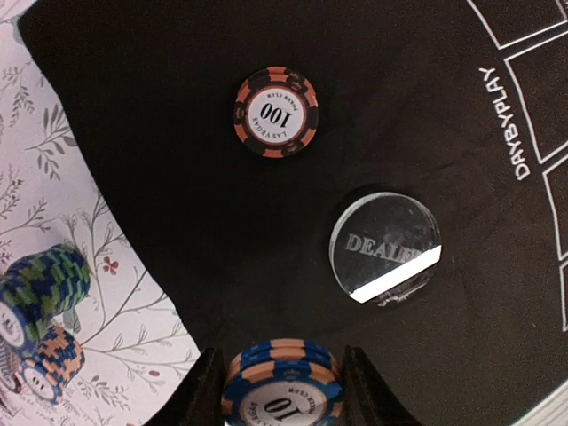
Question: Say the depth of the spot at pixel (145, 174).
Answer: Around 14.5 cm

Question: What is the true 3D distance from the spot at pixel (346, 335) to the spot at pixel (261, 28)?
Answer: Around 17.2 cm

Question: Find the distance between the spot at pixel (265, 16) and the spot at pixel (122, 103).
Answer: Around 8.6 cm

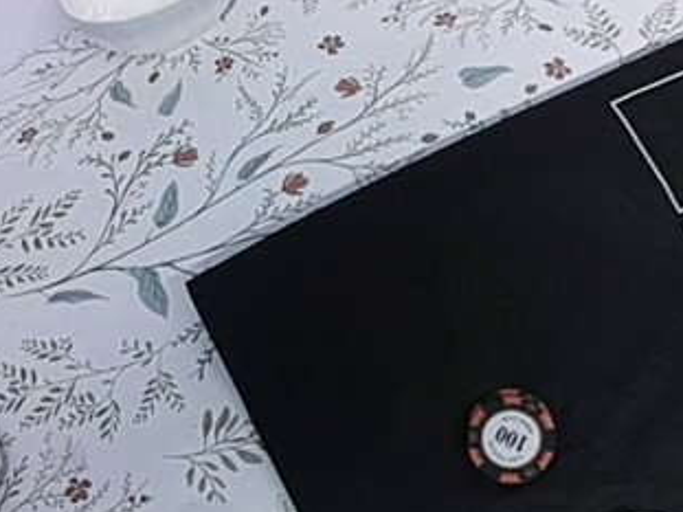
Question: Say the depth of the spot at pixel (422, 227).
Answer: Around 37.2 cm

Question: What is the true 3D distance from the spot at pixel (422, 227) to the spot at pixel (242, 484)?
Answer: Around 15.4 cm

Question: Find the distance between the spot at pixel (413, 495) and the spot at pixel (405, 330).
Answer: Around 7.9 cm

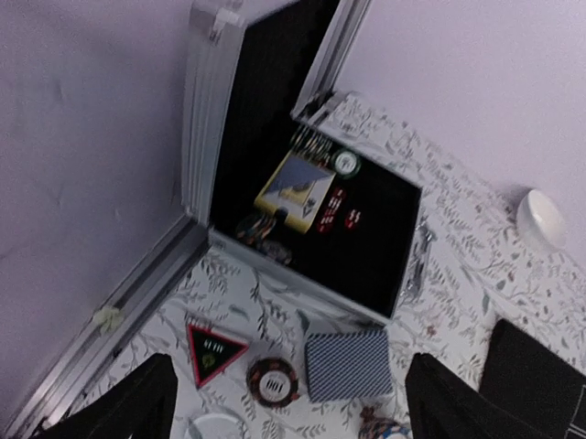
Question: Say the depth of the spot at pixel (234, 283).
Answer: Around 30.5 cm

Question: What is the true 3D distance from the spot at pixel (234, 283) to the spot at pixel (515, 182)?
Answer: Around 51.2 cm

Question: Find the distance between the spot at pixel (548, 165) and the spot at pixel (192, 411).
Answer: Around 61.9 cm

